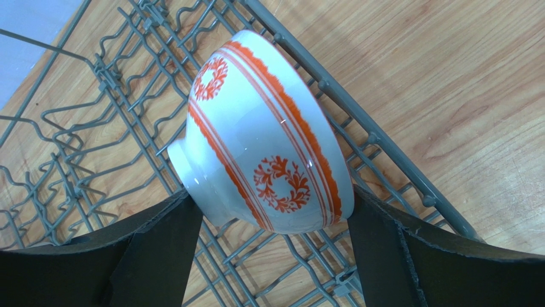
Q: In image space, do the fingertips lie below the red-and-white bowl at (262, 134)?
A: yes
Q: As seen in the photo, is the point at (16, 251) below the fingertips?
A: yes
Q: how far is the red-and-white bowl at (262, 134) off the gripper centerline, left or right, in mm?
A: 4 left
